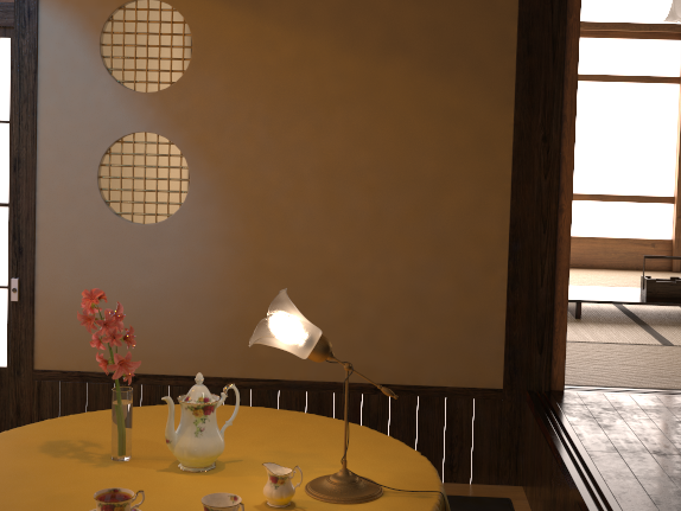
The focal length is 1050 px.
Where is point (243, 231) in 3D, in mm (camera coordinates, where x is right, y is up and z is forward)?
(-436, 108, 4745)

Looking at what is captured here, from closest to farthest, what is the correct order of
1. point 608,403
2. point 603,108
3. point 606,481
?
1. point 606,481
2. point 608,403
3. point 603,108

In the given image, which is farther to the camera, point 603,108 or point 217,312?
point 603,108

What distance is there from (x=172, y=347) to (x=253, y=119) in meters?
1.11

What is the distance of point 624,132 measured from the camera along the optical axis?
12.9 meters

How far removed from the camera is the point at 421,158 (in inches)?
184

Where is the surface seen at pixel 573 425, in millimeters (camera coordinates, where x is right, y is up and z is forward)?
(928, -673, 4246)

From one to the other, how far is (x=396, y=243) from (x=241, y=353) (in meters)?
0.87

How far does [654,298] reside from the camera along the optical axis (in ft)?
22.0

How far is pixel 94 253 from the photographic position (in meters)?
4.79

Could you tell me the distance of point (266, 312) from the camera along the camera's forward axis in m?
4.79

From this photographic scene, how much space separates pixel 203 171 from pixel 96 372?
1.05m

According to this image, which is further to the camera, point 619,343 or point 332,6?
point 619,343

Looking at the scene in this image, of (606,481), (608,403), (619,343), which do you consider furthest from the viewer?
(619,343)

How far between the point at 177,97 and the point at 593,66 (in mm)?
9200

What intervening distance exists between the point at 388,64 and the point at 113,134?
128cm

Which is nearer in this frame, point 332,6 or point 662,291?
point 332,6

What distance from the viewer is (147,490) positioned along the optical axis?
2.65 meters

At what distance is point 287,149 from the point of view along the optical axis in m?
4.69

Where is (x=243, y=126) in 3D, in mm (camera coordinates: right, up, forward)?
(-434, 580, 4686)

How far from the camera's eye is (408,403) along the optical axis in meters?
4.80

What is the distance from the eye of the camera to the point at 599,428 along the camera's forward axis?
13.8ft

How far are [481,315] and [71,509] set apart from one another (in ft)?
8.50
